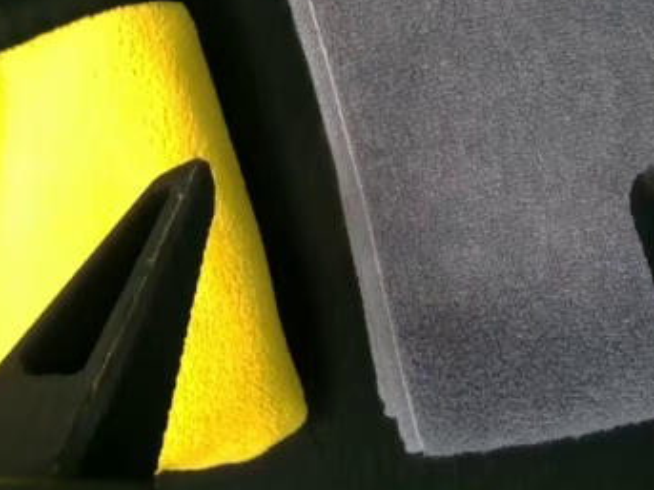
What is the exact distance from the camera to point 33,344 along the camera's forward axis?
0.284 ft

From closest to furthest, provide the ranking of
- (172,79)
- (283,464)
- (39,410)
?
(39,410), (172,79), (283,464)

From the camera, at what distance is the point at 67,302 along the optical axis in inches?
3.65

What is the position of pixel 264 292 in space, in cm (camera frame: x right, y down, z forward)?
(-1.8, 1.4, 18.2)

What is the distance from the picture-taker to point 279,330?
189mm

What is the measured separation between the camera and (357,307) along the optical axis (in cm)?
20.3

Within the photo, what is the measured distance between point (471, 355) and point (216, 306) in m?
0.084

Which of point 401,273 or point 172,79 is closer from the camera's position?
point 172,79

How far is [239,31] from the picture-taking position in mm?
195

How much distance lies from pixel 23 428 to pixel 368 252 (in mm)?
134

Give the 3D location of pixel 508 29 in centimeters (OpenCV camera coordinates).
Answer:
(5.5, -6.6, 18.1)

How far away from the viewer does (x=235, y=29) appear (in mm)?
195

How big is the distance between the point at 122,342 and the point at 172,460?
0.101 metres

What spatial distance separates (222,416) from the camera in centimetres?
17.6

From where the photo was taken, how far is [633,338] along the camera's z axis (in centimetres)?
18.9

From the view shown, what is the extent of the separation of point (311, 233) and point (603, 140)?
0.313 ft

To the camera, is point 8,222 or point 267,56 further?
point 267,56

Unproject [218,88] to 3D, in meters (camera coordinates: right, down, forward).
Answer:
(-0.035, -0.051, 0.198)

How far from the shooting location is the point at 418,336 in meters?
0.200

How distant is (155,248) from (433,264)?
0.114 meters

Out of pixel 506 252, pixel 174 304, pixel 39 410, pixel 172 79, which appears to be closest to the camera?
pixel 39 410

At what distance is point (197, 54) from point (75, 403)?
0.126 meters
